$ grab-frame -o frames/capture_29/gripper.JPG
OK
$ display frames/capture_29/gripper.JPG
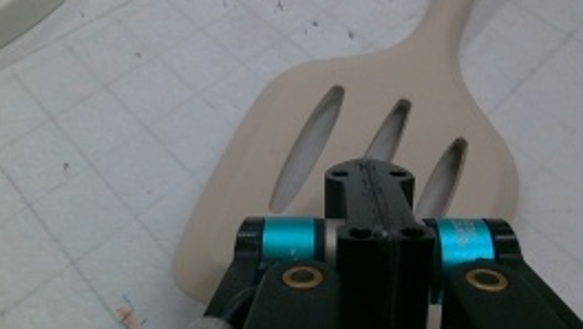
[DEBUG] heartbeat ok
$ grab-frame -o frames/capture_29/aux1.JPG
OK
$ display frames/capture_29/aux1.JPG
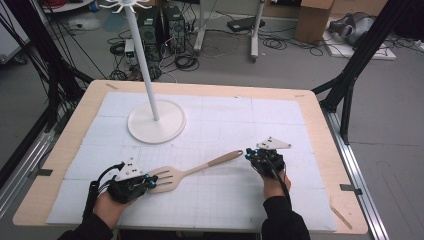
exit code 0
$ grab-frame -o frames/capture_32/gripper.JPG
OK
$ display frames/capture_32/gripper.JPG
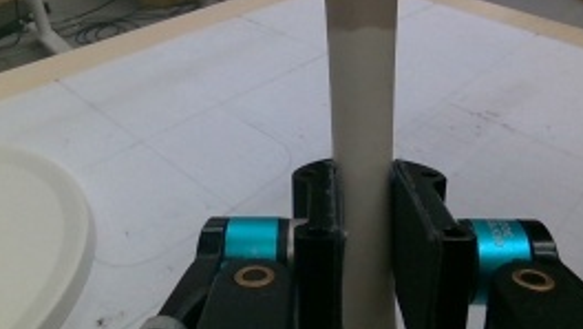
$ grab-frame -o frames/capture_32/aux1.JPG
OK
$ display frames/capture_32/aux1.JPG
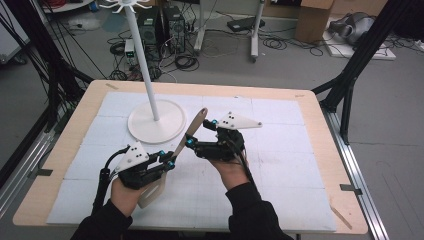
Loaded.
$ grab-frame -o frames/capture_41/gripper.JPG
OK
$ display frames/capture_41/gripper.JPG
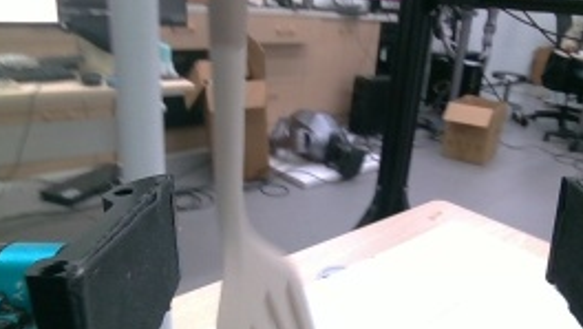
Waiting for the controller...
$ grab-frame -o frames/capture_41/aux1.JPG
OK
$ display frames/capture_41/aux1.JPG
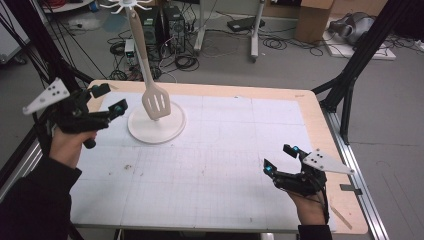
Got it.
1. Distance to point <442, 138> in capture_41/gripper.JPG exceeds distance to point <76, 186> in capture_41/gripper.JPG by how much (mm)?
About 1261 millimeters further away.
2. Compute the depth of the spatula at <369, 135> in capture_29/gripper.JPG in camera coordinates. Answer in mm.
The spatula at <369, 135> in capture_29/gripper.JPG sits about 145 millimeters away.
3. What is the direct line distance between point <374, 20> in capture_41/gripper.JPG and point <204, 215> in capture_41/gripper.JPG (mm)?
Close to 2206 millimeters.
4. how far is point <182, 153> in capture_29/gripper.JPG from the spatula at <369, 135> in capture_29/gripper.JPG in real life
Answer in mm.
About 57 millimeters, straight-line.
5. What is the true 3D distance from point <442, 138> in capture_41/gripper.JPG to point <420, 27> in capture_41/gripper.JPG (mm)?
Estimated: 2237 millimeters.
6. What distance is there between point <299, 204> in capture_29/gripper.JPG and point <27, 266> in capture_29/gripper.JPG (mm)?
Close to 74 millimeters.
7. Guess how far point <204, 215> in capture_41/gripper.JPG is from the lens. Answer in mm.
Roughly 2134 millimeters from the viewpoint.
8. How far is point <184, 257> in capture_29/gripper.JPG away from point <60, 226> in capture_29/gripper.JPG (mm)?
Estimated: 37 millimeters.
